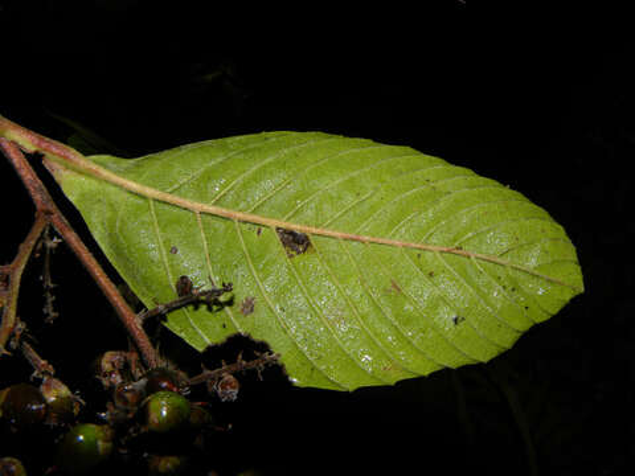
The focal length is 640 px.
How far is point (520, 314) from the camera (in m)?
0.13
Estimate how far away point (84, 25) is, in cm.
17.4
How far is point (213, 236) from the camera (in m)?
0.14
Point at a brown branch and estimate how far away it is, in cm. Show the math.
Position in the image: (187, 300)
Edge pixels: (138, 316), (230, 288)
Size in the image = √((230 − 138)² + (316 − 288)²) = 96 px
Actual size ≈ 2.0 cm
Distance = focal length × actual size / size in the image = 640 × 2.0 / 96 = 13.3 cm
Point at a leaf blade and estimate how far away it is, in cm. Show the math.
Position in the image: (356, 267)
Edge pixels: (66, 192), (574, 291)
Size in the image = √((574 − 66)² + (291 − 192)²) = 518 px
Actual size ≈ 10.8 cm
Distance = focal length × actual size / size in the image = 640 × 10.8 / 518 = 13.3 cm
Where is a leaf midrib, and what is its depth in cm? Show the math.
Position in the image: (275, 222)
Edge pixels: (45, 159), (581, 290)
Size in the image = √((581 − 45)² + (290 − 159)²) = 552 px
Actual size ≈ 11.7 cm
Distance = focal length × actual size / size in the image = 640 × 11.7 / 552 = 13.6 cm
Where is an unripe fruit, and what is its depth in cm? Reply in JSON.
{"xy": [58, 401], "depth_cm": 12.2}
